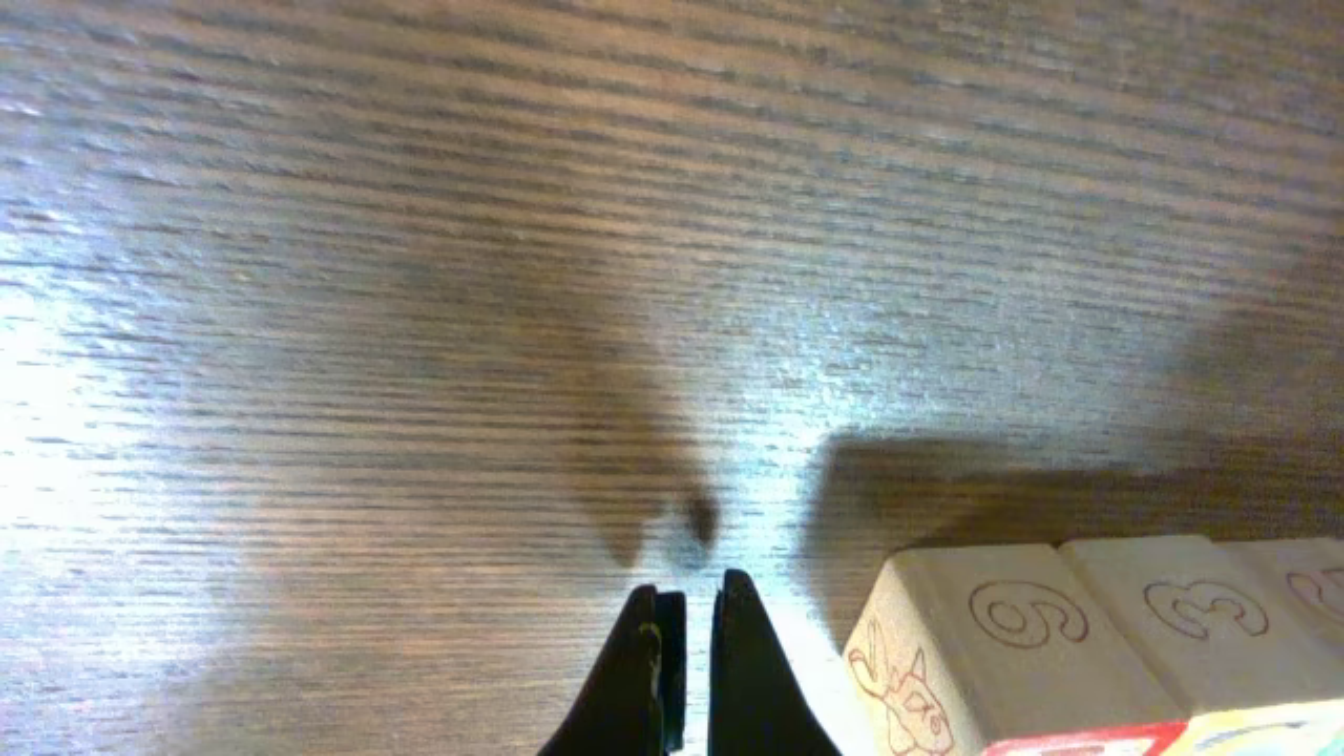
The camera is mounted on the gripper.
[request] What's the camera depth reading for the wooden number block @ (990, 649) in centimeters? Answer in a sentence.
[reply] Its depth is about 8.5 cm.
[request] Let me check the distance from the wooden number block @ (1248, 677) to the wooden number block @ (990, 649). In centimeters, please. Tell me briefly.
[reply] About 3.5 cm.
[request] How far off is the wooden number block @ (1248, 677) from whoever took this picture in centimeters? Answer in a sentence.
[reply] The camera is 8.7 cm from the wooden number block @ (1248, 677).
